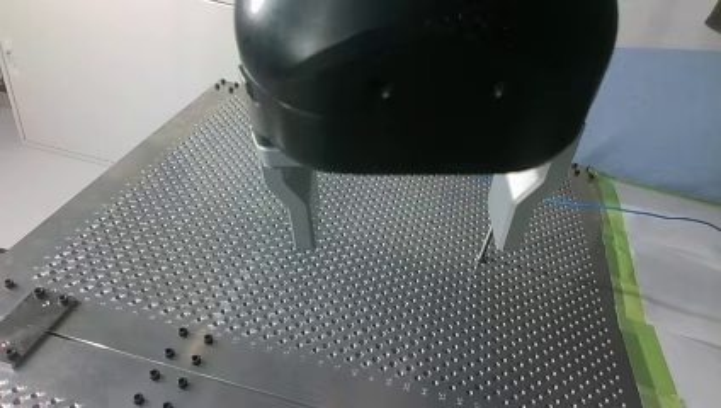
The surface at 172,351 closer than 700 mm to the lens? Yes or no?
Yes.
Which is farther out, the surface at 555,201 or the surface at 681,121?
The surface at 681,121.
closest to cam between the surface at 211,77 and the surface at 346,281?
The surface at 346,281.
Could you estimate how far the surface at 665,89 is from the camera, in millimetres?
1303 mm.
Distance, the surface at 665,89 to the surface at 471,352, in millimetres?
1043 mm.
